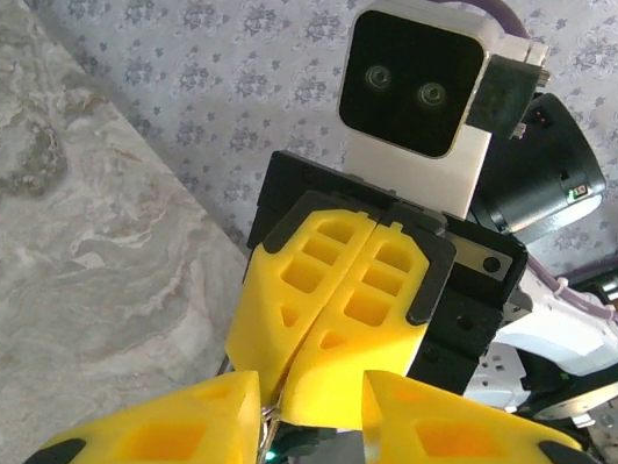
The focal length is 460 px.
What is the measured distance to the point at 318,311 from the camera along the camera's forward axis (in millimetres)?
113

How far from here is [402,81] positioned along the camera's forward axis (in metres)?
0.145

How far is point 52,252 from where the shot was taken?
0.453 meters

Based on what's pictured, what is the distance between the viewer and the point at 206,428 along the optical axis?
0.068m

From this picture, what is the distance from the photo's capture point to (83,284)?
1.522ft

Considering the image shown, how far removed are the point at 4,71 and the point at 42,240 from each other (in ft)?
0.711

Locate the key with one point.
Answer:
[263, 419]

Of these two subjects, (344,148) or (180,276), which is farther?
(344,148)

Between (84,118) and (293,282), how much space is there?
56.1cm

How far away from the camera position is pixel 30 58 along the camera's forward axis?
0.552 metres

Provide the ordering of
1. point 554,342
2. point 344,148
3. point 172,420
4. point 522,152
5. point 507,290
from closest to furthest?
1. point 172,420
2. point 507,290
3. point 522,152
4. point 554,342
5. point 344,148

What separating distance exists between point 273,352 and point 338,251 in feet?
0.124

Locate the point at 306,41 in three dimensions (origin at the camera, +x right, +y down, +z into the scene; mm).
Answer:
(-4, -261, 619)

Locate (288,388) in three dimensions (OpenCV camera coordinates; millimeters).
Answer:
(-5, 35, 103)

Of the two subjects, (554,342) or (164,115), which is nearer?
(554,342)

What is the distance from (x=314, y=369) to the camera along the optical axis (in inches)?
4.02

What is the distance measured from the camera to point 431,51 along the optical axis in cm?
13.6

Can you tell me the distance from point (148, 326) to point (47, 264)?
125 mm
